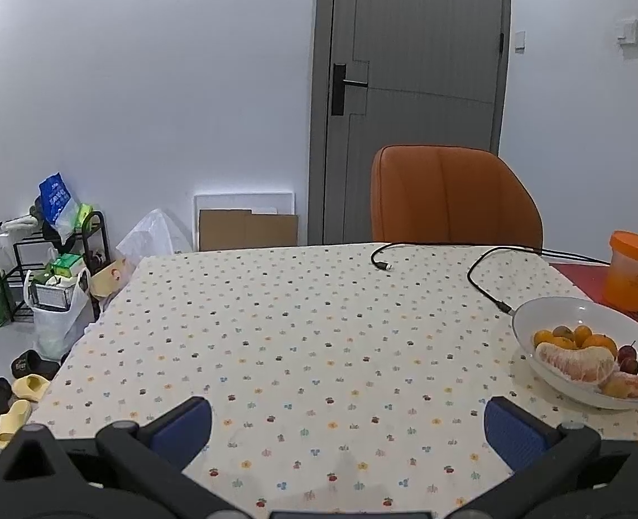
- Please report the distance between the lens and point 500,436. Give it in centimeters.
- About 11 cm
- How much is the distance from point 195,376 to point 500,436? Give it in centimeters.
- About 33 cm
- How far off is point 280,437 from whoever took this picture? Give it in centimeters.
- About 31 cm
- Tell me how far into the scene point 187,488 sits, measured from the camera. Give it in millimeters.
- About 66 mm
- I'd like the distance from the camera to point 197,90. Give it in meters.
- About 1.64 m
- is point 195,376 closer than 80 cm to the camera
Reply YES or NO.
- YES
